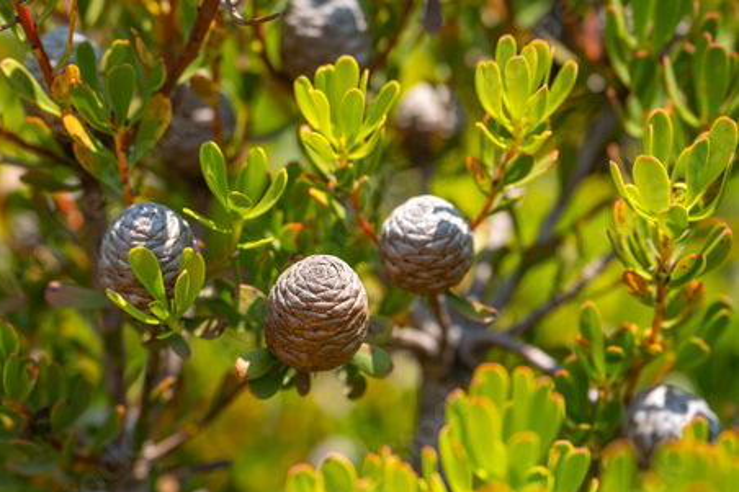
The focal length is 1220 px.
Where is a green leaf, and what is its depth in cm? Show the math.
Location: (486, 437)
Edge pixels: (476, 398), (494, 478)
Size in pixels = sqrt((494 - 476)**2 + (478 - 398)**2) = 82 px
Real size ~ 2.2 cm
Distance = focal length * real size / size in pixels = 1220 * 2.2 / 82 = 32.7 cm
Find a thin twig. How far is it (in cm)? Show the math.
Location: (563, 296)
Edge pixels: (510, 334), (613, 254)
Size in pixels = sqrt((613 - 510)**2 + (334 - 254)**2) = 130 px
Real size ~ 5.4 cm
Distance = focal length * real size / size in pixels = 1220 * 5.4 / 130 = 50.7 cm
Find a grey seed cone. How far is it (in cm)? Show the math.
Location: (316, 314)
Edge pixels: (300, 370), (334, 257)
Size in pixels = sqrt((334 - 300)**2 + (370 - 257)**2) = 118 px
Real size ~ 3.7 cm
Distance = focal length * real size / size in pixels = 1220 * 3.7 / 118 = 38.3 cm
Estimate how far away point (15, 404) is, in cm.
43.2
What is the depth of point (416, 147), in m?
0.579
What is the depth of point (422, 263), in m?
0.408
